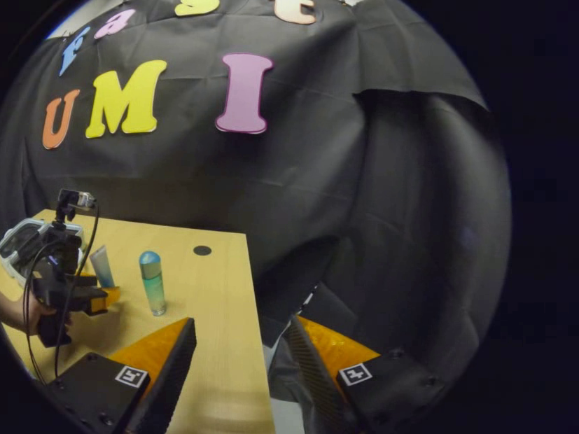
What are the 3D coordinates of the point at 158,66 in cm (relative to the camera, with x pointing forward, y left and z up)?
(49.5, 40.5, 60.4)

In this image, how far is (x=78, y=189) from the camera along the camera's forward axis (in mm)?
554

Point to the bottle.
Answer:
[152,283]

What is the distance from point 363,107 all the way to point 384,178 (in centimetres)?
29.9

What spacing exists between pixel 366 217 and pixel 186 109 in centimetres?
70.3

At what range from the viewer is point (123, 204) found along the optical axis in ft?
2.04

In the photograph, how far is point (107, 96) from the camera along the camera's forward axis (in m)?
0.47

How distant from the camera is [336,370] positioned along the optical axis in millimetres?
78

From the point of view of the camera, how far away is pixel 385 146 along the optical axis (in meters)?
0.65

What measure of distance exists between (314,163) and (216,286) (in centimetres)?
51.0

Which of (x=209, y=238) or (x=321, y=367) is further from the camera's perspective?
(x=209, y=238)

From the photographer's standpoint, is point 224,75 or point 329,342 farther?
point 224,75

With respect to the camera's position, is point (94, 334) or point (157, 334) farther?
point (94, 334)

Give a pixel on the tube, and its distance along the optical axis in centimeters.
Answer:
(102, 265), 28.1 centimeters

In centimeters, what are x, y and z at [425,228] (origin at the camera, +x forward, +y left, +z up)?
(53.4, -38.2, -3.2)

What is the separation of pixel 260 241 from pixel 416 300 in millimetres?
559

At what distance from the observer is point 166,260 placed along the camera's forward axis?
48.8 cm

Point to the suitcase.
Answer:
(26, 240)

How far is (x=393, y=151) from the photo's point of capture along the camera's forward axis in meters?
0.63

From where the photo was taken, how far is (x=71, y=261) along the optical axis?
0.625 feet
